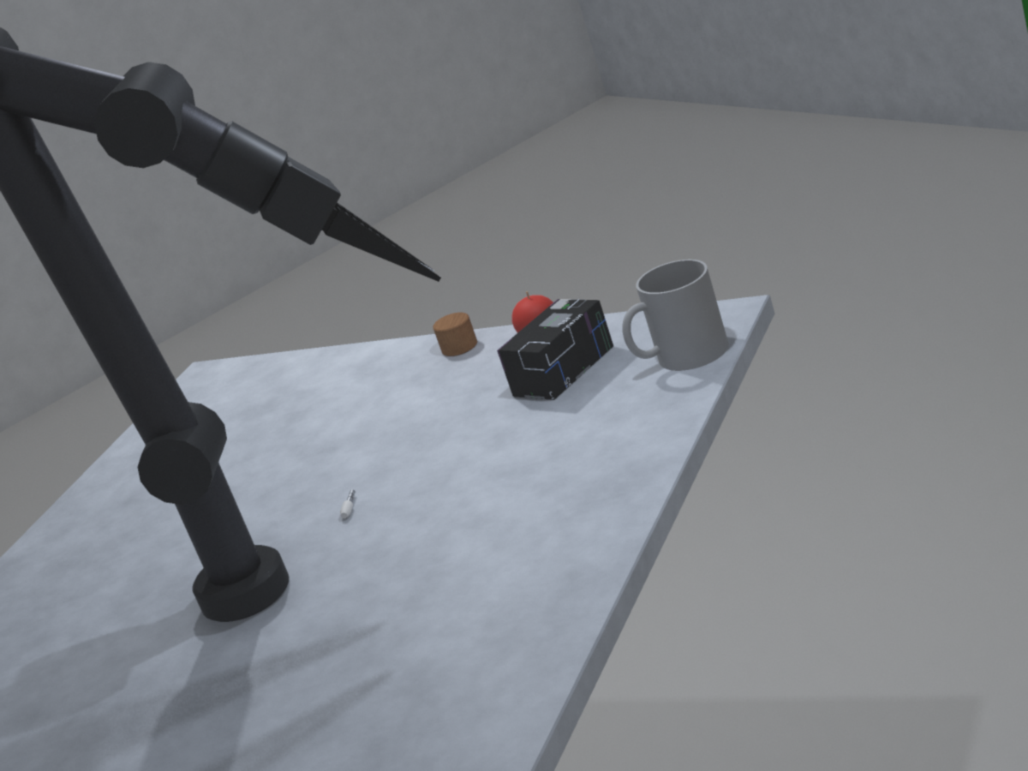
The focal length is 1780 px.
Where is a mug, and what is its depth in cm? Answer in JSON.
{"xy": [678, 316], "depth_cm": 206.8}
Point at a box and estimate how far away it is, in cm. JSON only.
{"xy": [555, 349], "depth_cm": 213.1}
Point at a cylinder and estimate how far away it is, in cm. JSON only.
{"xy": [455, 334], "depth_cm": 232.4}
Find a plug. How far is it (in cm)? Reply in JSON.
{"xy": [347, 505], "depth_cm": 203.4}
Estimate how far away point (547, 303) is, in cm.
227.9
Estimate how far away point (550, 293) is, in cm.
472.8
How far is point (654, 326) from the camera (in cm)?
209.3
